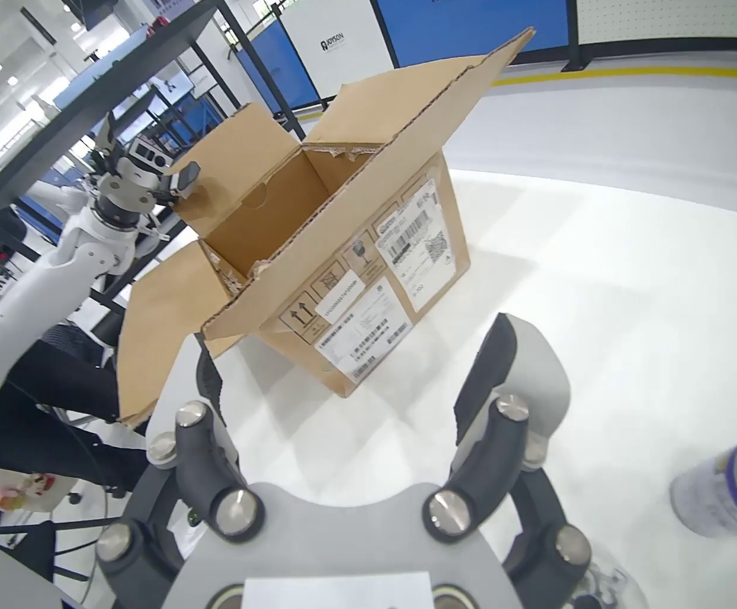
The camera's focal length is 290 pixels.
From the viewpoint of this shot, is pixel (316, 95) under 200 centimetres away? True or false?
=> false
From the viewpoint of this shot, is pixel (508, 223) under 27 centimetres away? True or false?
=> false
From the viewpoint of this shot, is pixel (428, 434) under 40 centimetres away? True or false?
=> true
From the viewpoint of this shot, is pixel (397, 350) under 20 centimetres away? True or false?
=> false
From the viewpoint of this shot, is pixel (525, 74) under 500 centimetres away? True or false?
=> true
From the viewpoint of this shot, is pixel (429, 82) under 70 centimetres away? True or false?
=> true
